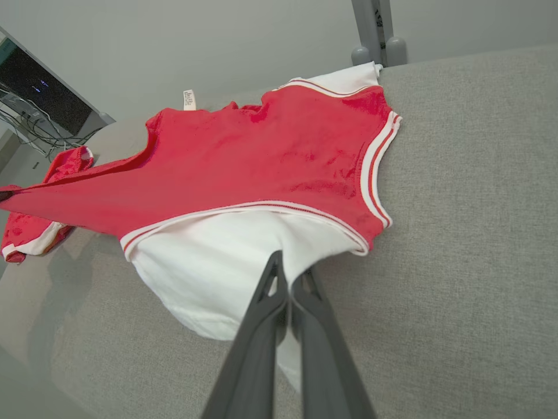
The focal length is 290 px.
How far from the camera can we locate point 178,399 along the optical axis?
246 millimetres

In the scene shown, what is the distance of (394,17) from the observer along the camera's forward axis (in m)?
0.554

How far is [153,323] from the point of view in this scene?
0.974 ft

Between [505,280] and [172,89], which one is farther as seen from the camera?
[172,89]

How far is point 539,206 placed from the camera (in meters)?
0.206

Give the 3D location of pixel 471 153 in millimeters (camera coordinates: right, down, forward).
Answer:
(170, -50, 252)

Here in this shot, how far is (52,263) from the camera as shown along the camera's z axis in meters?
0.440

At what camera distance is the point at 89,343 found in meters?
0.328

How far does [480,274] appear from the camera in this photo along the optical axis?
0.647ft

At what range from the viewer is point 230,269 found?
136mm

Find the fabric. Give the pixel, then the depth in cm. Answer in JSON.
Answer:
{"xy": [264, 156], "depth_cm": 32.6}

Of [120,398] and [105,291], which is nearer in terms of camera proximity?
[120,398]

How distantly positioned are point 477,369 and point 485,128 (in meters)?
0.207

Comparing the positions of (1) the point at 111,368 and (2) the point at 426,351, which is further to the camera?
(1) the point at 111,368

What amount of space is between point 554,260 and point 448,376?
0.357 feet

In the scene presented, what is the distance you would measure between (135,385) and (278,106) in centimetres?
35.1

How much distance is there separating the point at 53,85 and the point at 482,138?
7.010ft

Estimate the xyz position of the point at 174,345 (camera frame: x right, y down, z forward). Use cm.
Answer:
(-10.3, 13.3, 27.3)
